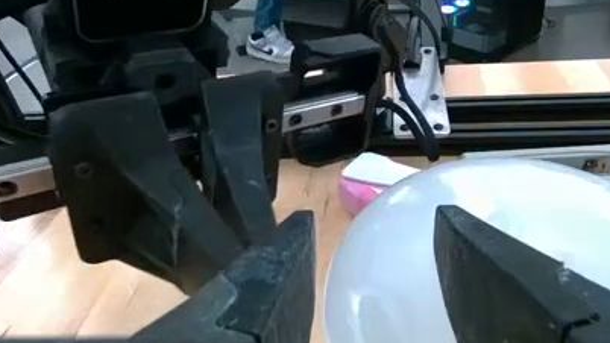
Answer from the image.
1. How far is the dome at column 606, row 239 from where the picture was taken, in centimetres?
12.6
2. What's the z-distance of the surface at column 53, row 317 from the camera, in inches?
13.4
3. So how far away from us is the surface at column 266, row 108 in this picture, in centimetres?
16.3
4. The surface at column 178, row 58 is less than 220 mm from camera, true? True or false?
True
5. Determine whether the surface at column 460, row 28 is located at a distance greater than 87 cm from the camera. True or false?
True
